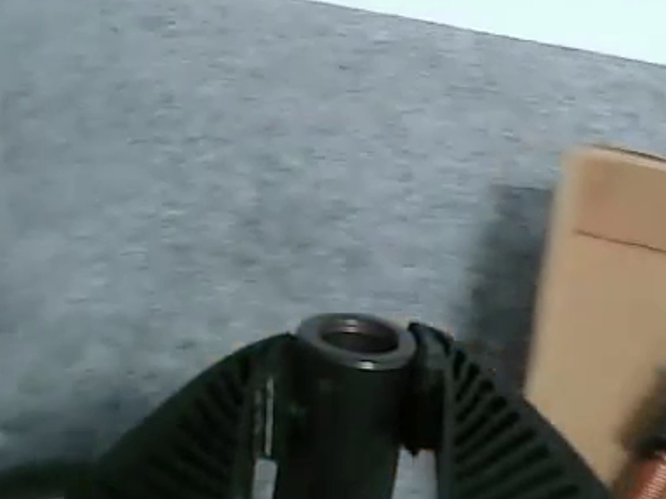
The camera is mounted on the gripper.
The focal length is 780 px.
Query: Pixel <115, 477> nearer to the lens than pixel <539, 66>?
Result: Yes
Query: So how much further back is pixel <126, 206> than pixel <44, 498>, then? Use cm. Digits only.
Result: 10.2
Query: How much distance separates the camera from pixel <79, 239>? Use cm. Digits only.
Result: 29.4
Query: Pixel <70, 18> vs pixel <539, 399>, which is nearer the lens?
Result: pixel <539, 399>
